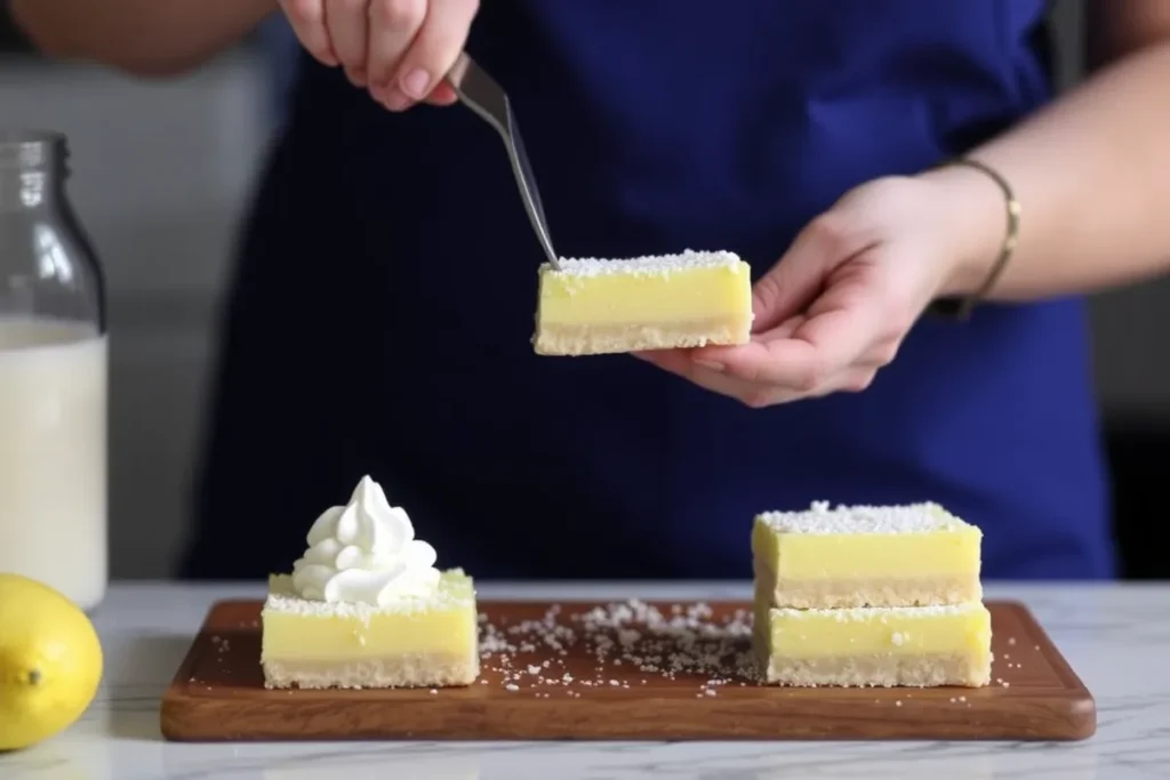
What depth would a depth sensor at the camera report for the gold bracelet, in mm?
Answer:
851 millimetres.
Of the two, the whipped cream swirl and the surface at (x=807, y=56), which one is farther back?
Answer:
The surface at (x=807, y=56).
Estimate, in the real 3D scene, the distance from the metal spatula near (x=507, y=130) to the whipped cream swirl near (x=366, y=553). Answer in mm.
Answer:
135 millimetres.
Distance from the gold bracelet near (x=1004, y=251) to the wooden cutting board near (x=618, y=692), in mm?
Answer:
223 millimetres.
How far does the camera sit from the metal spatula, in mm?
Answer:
779 millimetres.
